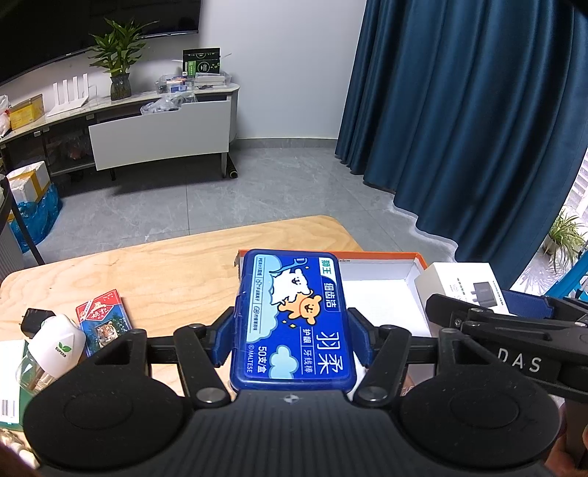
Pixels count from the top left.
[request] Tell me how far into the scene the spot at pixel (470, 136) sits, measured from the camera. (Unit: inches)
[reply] Approximately 32.0in.
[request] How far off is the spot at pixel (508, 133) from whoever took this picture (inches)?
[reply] Approximately 26.8in.
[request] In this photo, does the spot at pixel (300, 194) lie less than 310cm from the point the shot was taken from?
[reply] Yes.
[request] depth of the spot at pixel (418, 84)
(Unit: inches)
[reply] Approximately 39.4in.
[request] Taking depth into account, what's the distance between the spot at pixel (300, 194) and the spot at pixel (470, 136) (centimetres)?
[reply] Approximately 80.5cm.
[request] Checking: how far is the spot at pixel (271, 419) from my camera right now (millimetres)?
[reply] Approximately 52mm.
